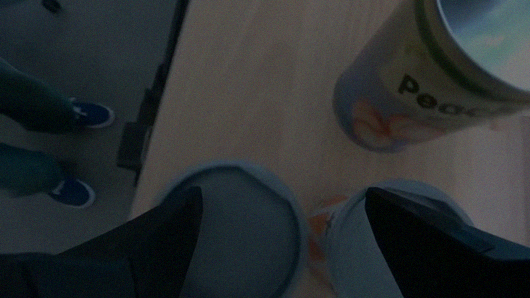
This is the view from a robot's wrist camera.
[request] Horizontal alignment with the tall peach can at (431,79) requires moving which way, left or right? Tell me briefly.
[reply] It's right for the tall peach can at (431,79).
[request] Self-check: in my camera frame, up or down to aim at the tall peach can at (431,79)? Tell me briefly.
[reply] Up, toward the tall peach can at (431,79).
